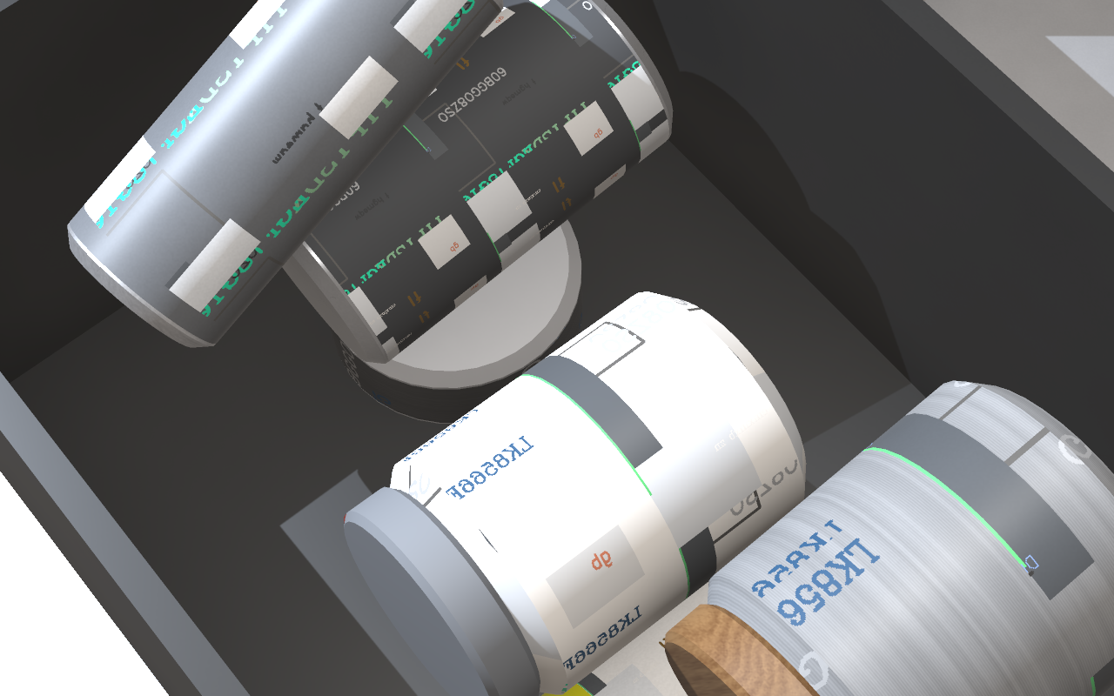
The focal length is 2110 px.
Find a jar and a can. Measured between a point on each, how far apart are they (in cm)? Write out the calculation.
Jar: at (580, 501), depth ≈ 53.2 cm
Can: at (484, 171), depth ≈ 62.1 cm
Difference across the image ≈ 9.5 cm
Depth difference = 62.1 - 53.2 = 8.9 cm
Total distance = √(difference across the image² + depth difference²) = √(9.5² + 8.9²) = 13.0 cm
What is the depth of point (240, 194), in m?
0.569
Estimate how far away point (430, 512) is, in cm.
53.6
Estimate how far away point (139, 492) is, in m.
0.686
